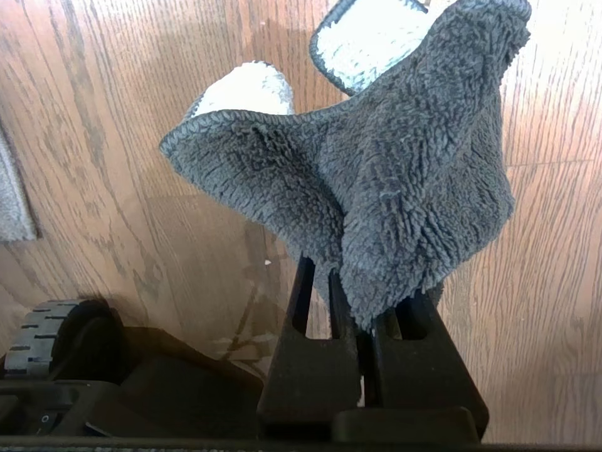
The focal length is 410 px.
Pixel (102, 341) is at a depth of 51 centimeters.
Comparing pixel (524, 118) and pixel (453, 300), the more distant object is pixel (453, 300).
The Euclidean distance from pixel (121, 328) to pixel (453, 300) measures 45 centimeters.
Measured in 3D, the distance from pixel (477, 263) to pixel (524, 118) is 18 centimeters.
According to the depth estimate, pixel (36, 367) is 43 centimeters from the camera.
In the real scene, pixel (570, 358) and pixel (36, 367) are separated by 67 centimeters, point to point.
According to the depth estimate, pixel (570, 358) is 55 centimeters from the camera.
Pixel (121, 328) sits 56 centimeters from the camera.
